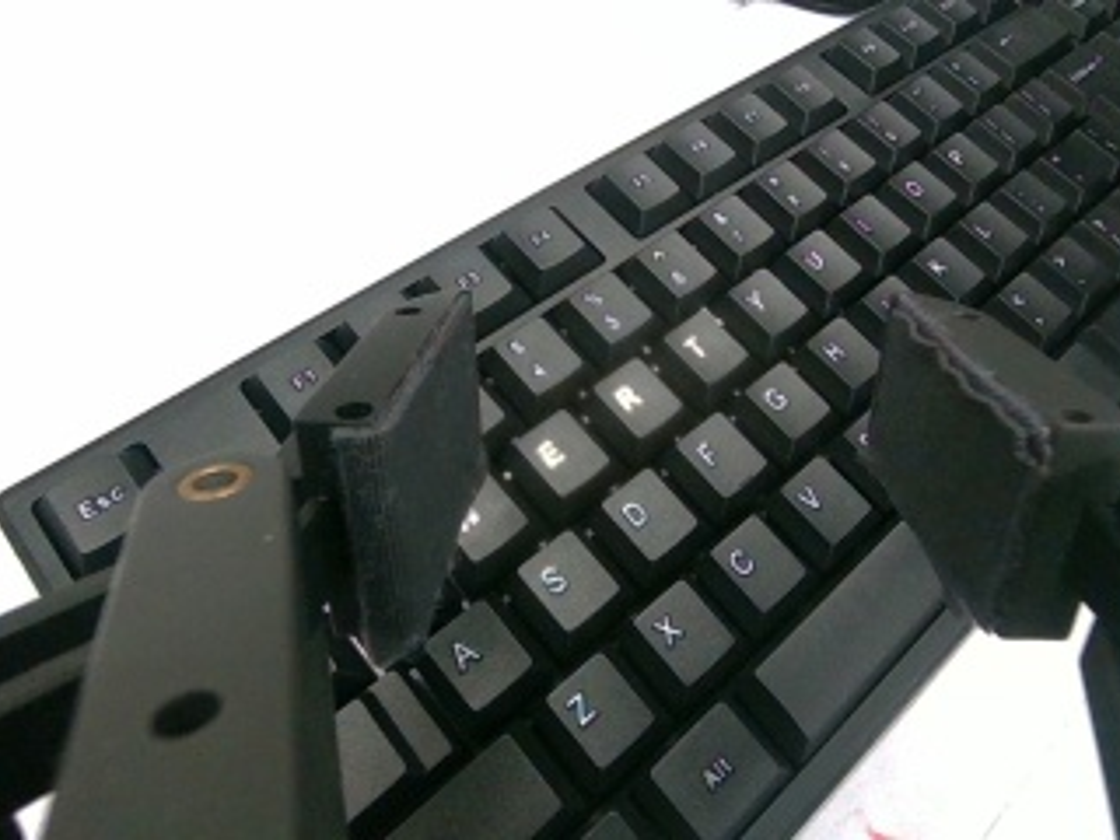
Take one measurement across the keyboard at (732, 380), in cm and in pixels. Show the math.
Physical size: about 13.3 cm
Edge pixels: (606, 154), (910, 697)
Size in pixels = sqrt((910 - 606)^2 + (697 - 154)^2) = 622 px
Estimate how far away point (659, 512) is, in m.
0.137
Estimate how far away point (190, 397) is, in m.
0.138
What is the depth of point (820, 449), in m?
0.152
